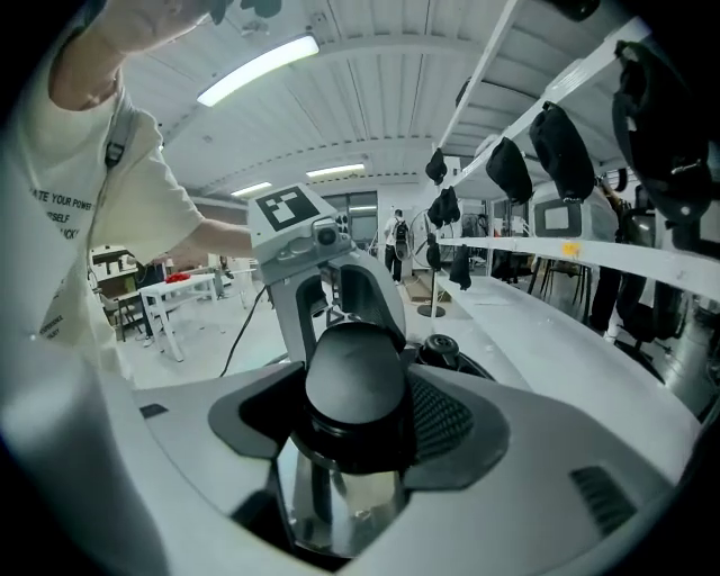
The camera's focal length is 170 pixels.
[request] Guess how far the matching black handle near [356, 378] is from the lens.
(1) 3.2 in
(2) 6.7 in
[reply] (1)
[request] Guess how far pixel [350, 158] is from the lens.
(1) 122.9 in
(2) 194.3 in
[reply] (1)
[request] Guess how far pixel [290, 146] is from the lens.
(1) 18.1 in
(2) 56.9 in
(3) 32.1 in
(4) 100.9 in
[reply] (4)
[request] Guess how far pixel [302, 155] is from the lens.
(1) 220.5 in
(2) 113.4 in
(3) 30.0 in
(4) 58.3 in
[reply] (2)
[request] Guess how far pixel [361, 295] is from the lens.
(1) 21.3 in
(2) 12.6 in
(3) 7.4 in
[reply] (3)
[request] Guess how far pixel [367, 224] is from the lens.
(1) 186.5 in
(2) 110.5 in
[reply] (1)
